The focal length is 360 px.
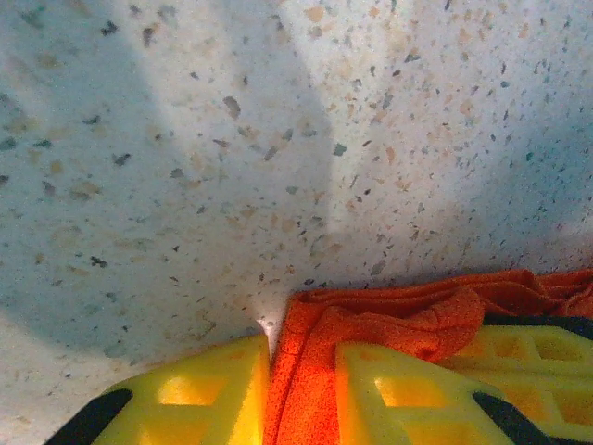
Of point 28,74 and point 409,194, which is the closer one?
point 28,74

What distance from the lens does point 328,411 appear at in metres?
0.096

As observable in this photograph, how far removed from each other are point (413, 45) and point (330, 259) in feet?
0.168

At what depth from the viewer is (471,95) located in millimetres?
90

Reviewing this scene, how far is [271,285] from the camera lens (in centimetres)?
8.4

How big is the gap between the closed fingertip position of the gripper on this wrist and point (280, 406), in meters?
0.015

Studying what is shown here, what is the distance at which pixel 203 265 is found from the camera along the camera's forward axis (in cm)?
7.4

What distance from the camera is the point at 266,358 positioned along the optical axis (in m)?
0.086

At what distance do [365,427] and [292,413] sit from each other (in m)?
0.043

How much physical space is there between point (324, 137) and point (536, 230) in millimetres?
108

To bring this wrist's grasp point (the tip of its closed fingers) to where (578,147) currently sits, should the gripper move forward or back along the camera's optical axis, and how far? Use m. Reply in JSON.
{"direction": "forward", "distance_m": 0.032}

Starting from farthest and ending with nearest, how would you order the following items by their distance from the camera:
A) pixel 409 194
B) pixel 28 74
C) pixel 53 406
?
pixel 409 194, pixel 53 406, pixel 28 74

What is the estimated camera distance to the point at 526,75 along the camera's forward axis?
96 mm

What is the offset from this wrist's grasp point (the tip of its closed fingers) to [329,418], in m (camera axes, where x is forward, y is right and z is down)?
(0.003, 0.008, 0.019)

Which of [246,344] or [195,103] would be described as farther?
[246,344]

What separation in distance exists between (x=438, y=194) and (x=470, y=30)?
0.133ft

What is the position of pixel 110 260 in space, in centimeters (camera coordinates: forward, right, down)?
(6.4, -3.3, 0.7)

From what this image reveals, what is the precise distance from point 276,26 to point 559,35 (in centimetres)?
8.3

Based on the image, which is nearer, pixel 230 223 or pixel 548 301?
pixel 230 223

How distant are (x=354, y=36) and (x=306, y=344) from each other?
0.226ft

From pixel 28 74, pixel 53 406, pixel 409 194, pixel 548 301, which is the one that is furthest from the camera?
pixel 548 301

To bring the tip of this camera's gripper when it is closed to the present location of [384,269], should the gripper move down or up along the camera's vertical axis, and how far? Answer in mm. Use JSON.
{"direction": "up", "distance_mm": 21}

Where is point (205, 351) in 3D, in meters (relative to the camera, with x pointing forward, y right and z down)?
(0.080, -0.020, 0.029)

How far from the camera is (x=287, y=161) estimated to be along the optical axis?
0.239ft

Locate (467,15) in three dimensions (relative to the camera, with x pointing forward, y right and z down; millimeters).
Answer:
(78, 38, -45)

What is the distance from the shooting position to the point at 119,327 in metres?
0.070

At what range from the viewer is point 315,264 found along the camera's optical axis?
3.48 inches
